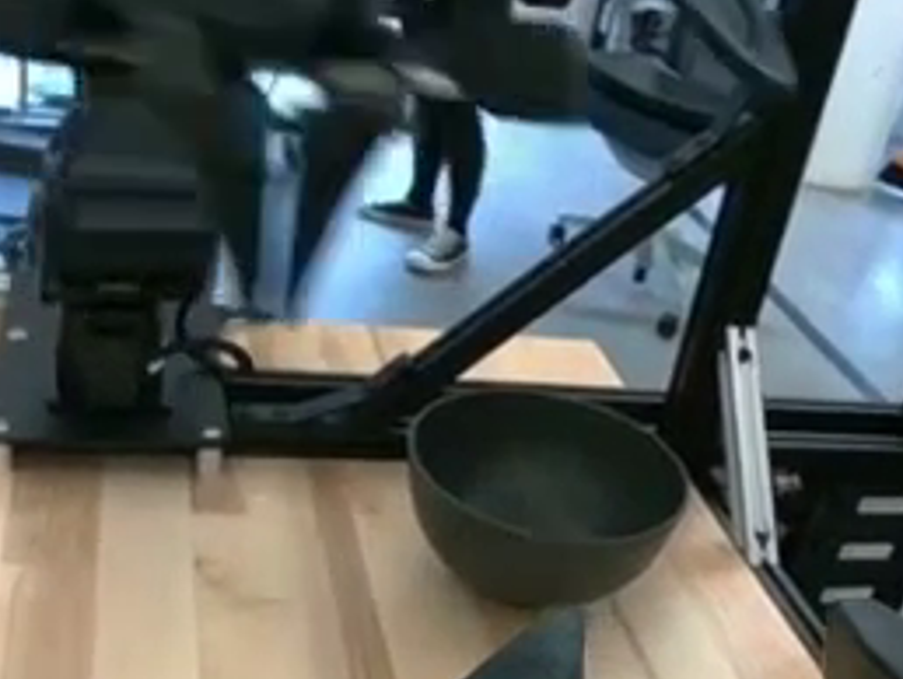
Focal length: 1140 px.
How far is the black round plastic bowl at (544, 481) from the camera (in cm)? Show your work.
Actual size ≈ 14.4 cm
Opposite edges: (414, 500), (684, 500)
Apparent size = 684 - 414 = 270 px
Depth = focal length * actual size / apparent size = 1140 * 14.4 / 270 = 60.8 cm
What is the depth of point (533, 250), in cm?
348.4
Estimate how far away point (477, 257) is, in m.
3.333
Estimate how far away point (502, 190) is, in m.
3.946
